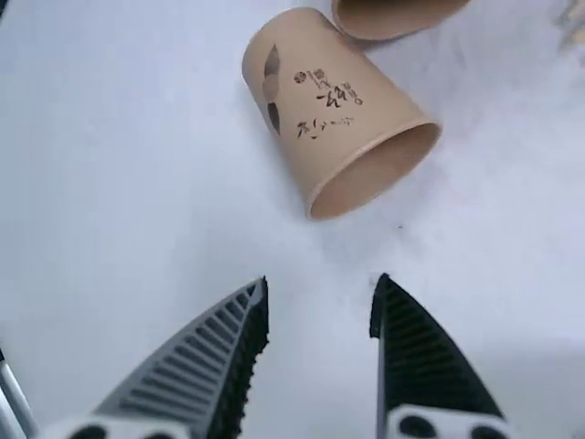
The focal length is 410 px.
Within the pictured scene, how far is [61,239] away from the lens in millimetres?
387

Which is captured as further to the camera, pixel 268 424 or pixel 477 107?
pixel 268 424

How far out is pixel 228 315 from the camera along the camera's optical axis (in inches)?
4.41

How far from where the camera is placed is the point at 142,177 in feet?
1.07

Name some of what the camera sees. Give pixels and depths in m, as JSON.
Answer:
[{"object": "tipped paper cup", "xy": [338, 115], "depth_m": 0.170}, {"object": "worktop", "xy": [110, 183], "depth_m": 0.344}]

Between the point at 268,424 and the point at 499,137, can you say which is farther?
the point at 268,424

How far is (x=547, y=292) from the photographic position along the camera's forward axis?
19.8cm

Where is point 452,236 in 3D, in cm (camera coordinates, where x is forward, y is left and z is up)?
(21.6, -8.3, -0.8)

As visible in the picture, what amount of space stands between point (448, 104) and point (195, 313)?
0.740 feet

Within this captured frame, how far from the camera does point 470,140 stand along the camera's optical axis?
20.6 cm

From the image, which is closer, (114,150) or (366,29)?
(366,29)

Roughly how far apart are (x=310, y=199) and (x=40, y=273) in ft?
1.15

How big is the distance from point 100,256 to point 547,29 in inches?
13.94

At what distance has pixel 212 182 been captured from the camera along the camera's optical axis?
290 millimetres

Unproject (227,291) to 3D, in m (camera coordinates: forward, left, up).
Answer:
(0.296, 0.047, -0.051)

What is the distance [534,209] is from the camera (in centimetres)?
19.6

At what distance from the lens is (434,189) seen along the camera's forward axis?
217 millimetres

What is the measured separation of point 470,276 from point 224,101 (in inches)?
7.33
